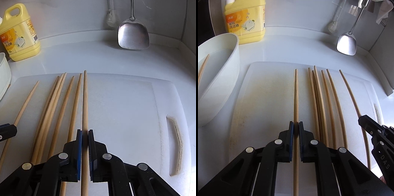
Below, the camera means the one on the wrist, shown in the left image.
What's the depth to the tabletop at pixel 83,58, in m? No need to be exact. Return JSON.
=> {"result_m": 0.30}
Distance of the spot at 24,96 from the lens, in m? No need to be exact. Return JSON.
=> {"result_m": 0.21}
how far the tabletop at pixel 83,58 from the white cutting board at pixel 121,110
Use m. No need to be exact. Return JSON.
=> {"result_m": 0.19}
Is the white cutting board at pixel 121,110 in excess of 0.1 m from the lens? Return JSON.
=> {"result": true}
